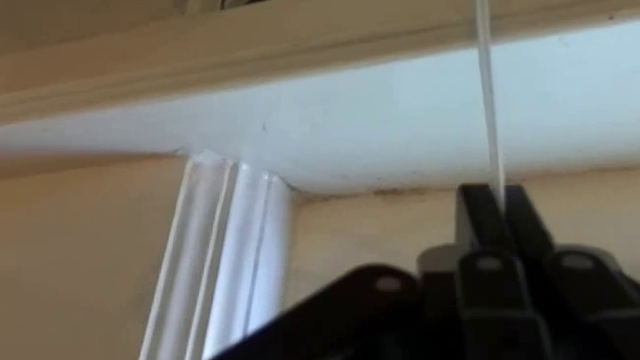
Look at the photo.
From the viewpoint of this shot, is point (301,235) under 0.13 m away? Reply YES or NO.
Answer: NO
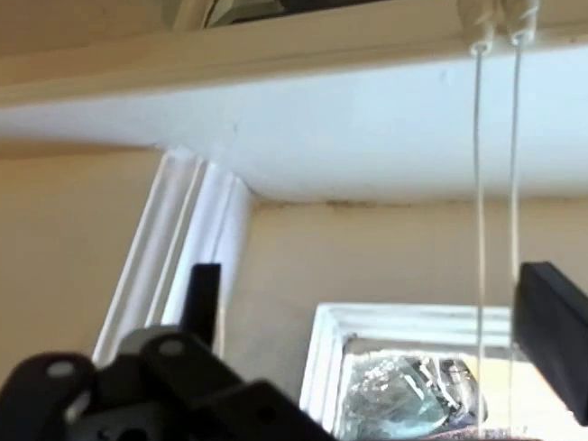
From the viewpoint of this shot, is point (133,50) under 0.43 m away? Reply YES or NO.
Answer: YES
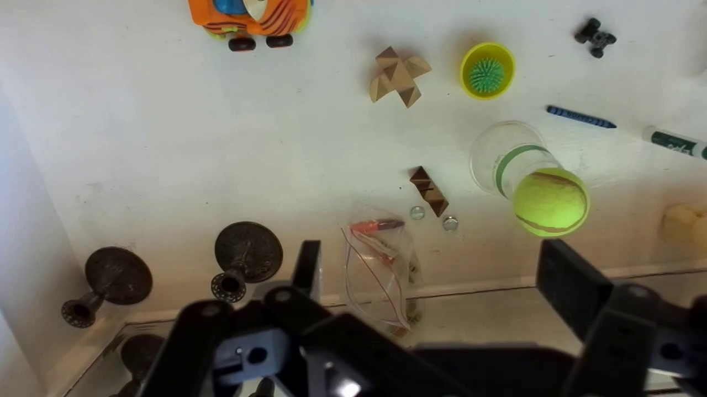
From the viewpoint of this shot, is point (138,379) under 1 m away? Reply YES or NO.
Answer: YES
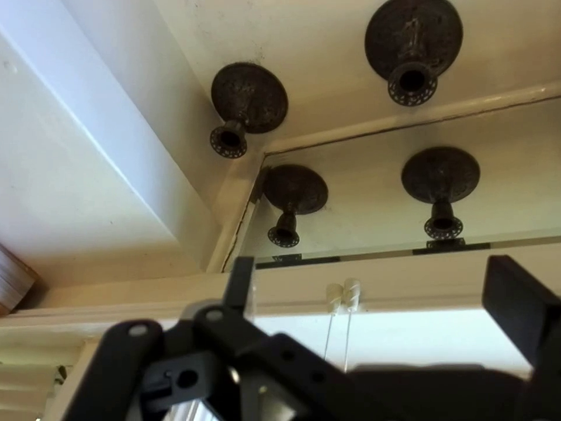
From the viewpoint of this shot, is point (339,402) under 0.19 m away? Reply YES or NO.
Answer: YES
